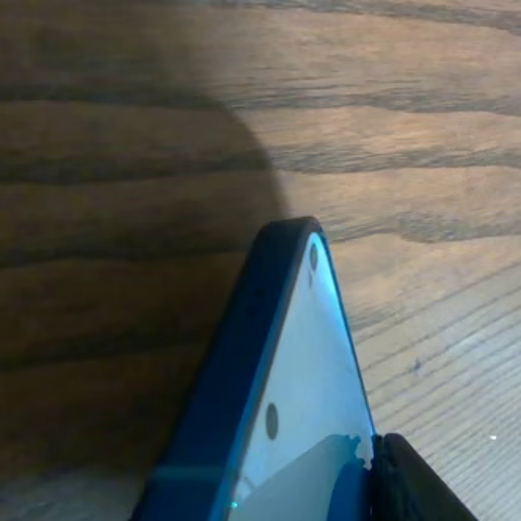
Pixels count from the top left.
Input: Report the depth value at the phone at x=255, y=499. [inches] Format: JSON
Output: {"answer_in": 2.1}
